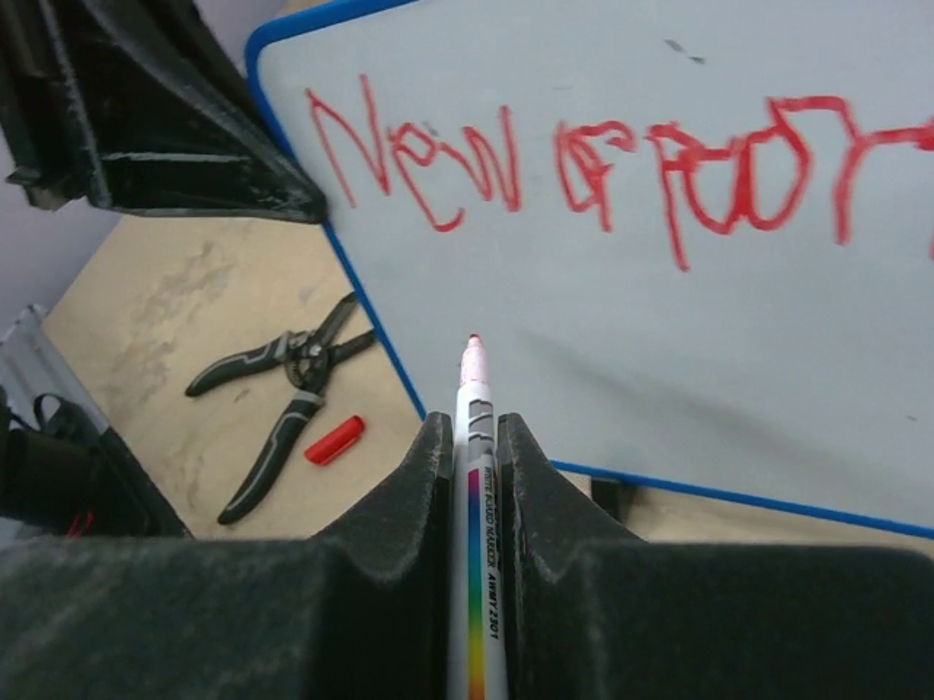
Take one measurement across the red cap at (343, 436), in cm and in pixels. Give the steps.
Real size ≈ 4.0 cm
Endpoints: (311, 460), (363, 422)
Apparent size = √((363 - 311)² + (460 - 422)²) = 64 px
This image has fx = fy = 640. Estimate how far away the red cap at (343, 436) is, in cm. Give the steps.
Depth = focal length × real size / apparent size = 640 × 4.0 / 64 = 40.0 cm
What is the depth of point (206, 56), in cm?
22.7
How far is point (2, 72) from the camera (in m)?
0.203
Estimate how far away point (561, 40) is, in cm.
16.6
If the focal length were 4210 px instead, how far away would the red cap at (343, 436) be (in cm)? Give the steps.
Depth = focal length × real size / apparent size = 4210 × 4.0 / 64 = 263.1 cm
